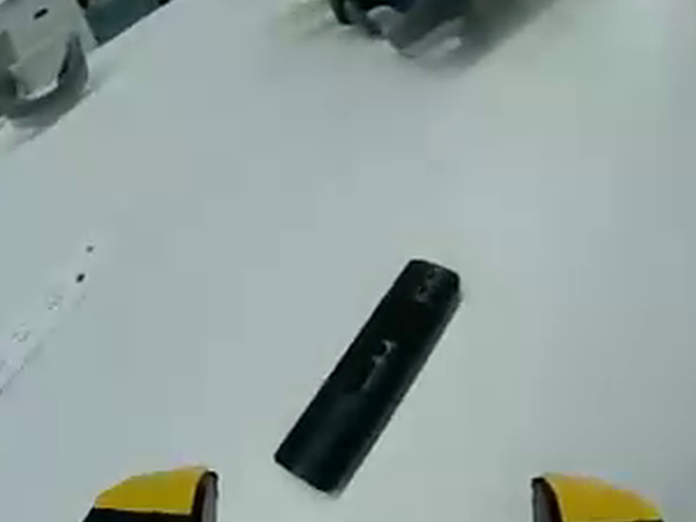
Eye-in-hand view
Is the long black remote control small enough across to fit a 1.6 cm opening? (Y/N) N
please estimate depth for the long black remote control 25.4 cm
